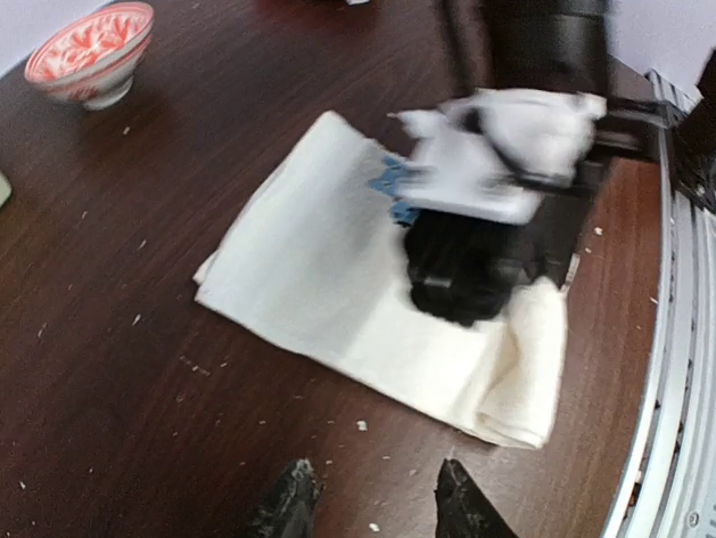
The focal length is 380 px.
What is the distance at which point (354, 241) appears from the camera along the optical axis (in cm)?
21.9

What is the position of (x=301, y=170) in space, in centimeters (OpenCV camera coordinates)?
(-3.6, -6.3, 23.7)

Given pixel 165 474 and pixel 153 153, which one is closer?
pixel 165 474

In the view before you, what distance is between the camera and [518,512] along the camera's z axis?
0.156 m

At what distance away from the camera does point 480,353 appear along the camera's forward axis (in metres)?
0.186

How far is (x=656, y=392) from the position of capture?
0.630ft

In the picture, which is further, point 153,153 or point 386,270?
point 153,153

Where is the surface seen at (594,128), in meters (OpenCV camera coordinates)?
(0.084, -0.051, 0.113)

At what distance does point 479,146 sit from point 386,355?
0.116 meters

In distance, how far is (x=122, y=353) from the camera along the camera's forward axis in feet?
0.573

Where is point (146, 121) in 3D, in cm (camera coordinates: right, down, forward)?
(-16.5, -11.5, 25.3)

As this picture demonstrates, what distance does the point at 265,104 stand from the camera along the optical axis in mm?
270

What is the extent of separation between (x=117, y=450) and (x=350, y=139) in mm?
236

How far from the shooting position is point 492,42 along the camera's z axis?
0.419 feet

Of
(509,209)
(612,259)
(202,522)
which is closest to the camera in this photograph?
(509,209)

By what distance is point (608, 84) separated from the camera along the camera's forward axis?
116mm

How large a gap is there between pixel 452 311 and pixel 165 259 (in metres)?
0.171

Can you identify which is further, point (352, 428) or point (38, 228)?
point (38, 228)

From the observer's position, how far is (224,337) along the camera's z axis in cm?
18.6

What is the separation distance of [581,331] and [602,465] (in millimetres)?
84

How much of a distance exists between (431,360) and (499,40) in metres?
0.149

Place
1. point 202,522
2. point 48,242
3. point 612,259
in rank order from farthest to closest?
point 612,259
point 48,242
point 202,522

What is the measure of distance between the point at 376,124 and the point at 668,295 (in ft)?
0.861
